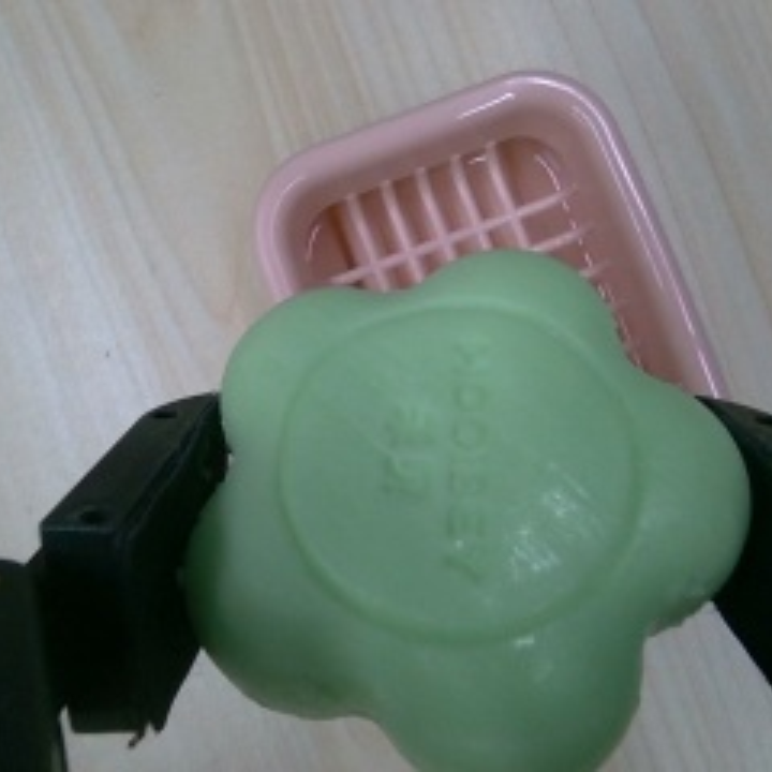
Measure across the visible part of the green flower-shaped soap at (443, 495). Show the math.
Physical size: about 5.5 cm
Edges: (222, 408), (706, 600)
Size in the image = sqrt((706 - 222)^2 + (600 - 408)^2) = 521 px
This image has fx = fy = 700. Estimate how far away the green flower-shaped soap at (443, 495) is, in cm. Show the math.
Distance from the camera = focal length * physical size / size in the image = 700 * 5.5 / 521 = 7.4 cm
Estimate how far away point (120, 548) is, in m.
0.063
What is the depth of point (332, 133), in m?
0.187
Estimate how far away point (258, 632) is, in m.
0.071
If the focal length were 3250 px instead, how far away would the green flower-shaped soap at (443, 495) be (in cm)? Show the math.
Distance from the camera = focal length * physical size / size in the image = 3250 * 5.5 / 521 = 34.3 cm
